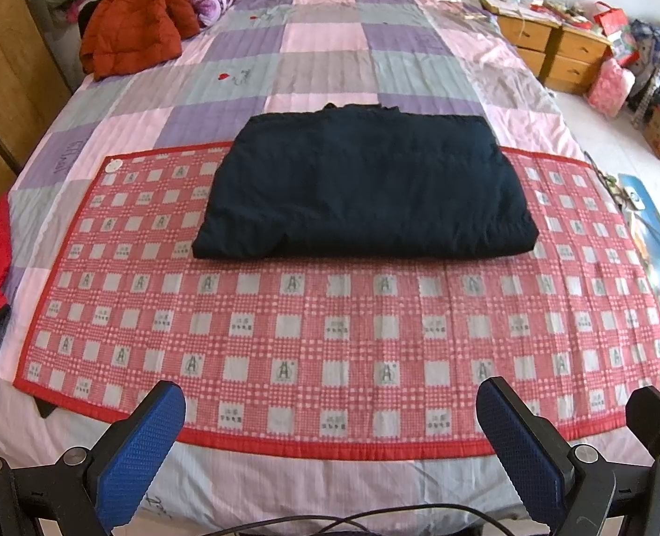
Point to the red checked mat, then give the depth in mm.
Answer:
(332,334), 441 mm

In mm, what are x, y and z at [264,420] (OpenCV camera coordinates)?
(-94, 216, 383)

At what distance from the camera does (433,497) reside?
31.6cm

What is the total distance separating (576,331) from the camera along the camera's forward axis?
40.5 centimetres

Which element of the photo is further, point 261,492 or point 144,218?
point 144,218

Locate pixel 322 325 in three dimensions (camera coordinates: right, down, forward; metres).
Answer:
(-0.012, 0.086, 0.448)

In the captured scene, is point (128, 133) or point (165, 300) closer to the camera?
point (165, 300)

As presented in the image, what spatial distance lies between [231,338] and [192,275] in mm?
143

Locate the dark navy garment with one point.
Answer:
(365, 184)

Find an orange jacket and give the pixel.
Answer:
(135,21)

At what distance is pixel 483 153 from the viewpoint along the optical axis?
512 millimetres

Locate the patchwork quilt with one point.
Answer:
(313, 68)

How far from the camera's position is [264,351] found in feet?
1.42

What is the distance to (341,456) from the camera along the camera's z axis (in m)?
0.36

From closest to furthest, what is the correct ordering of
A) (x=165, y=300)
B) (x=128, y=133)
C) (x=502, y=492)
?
(x=502, y=492)
(x=165, y=300)
(x=128, y=133)

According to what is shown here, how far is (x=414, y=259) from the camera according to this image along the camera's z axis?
49.1cm

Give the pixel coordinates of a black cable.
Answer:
[332,518]

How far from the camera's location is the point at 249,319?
0.46 m

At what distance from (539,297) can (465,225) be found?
19.1cm

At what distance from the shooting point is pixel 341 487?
1.093 ft

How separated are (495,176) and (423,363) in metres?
0.36
